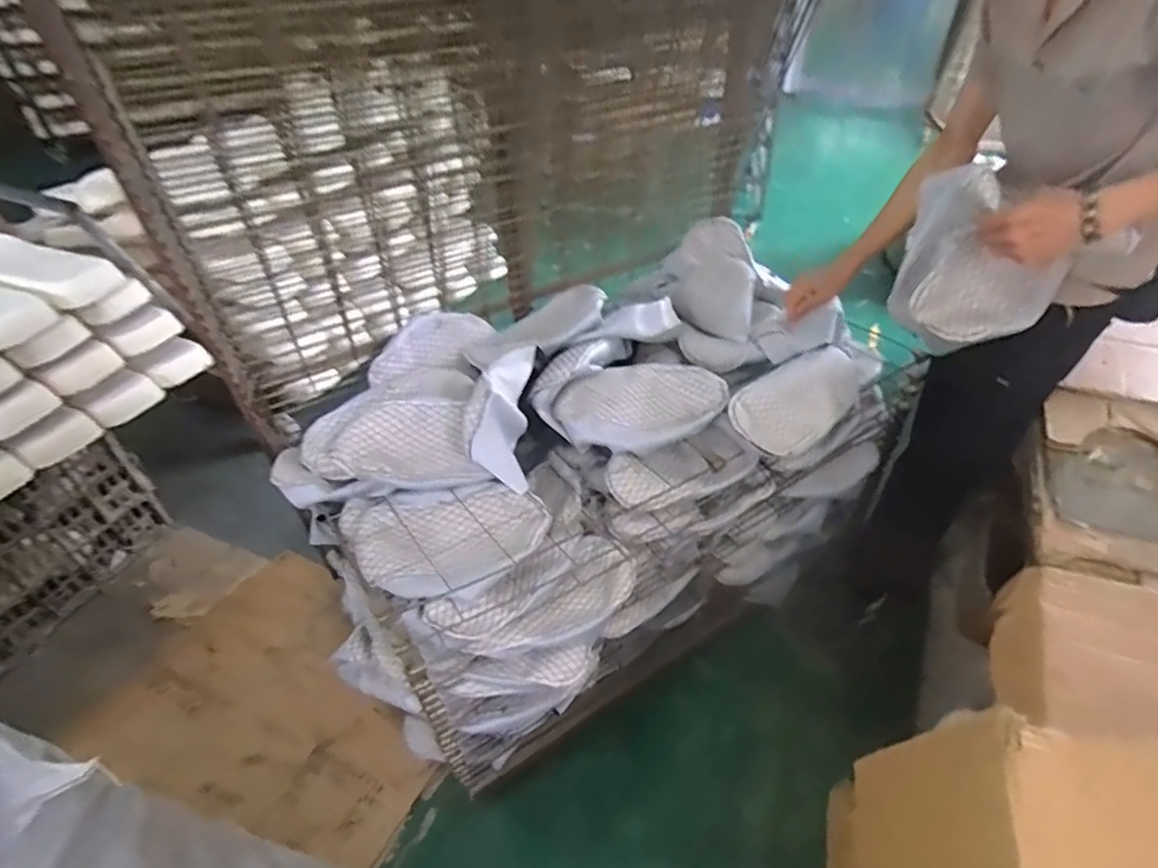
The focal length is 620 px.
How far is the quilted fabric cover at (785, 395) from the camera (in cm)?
113.9
